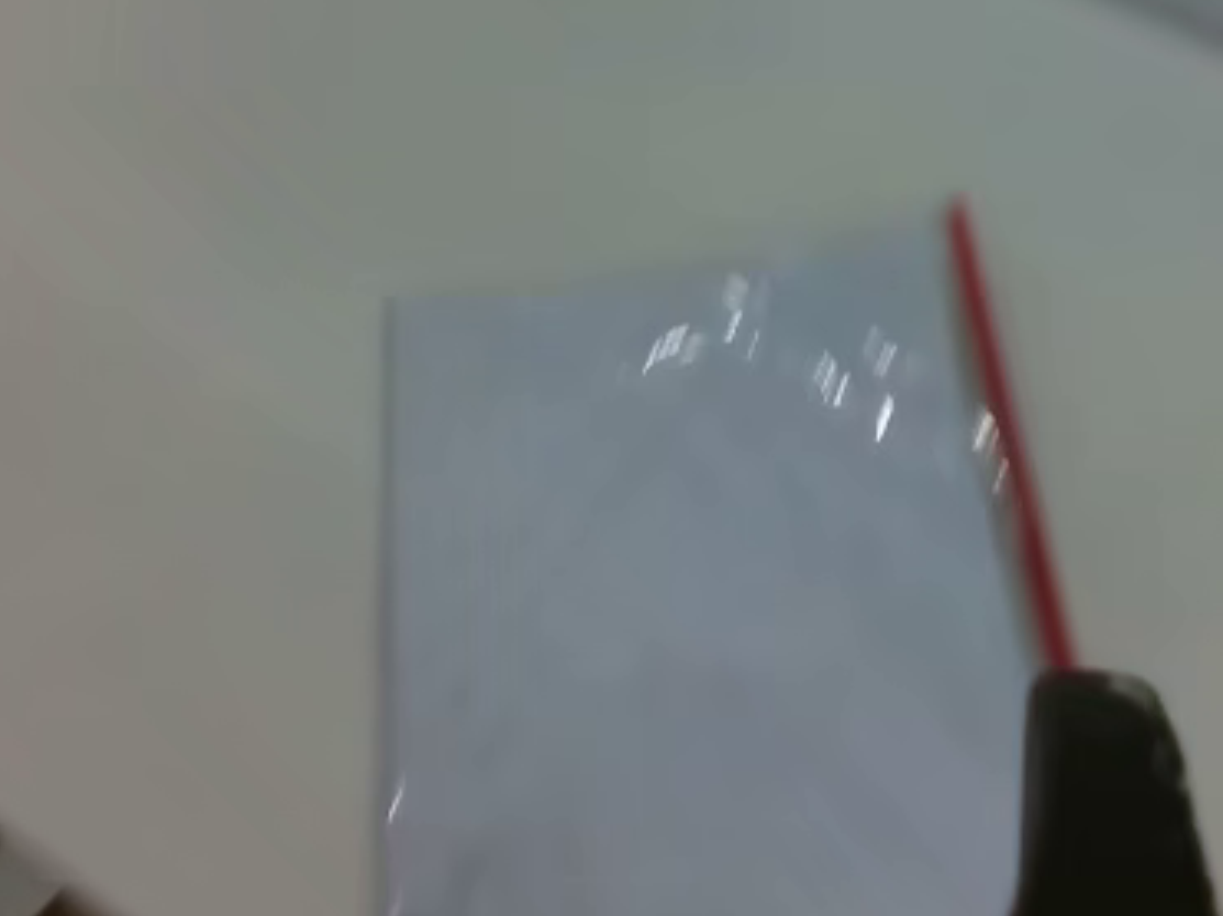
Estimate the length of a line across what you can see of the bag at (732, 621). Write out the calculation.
Real span ≈ 23.0 cm
Endpoints: (387, 621), (1059, 621)
Span in pixels = 1059 − 387 = 672 px
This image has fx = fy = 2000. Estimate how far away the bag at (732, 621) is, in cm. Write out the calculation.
Distance from the camera = focal length × real span ÷ span in pixels = 2000 × 23.0 ÷ 672 = 68.5 cm
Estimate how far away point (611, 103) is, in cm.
85.9
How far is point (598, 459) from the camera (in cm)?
73.0
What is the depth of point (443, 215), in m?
0.813
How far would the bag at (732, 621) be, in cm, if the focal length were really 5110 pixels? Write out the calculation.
Distance from the camera = focal length × real span ÷ span in pixels = 5110 × 23.0 ÷ 672 = 174.9 cm
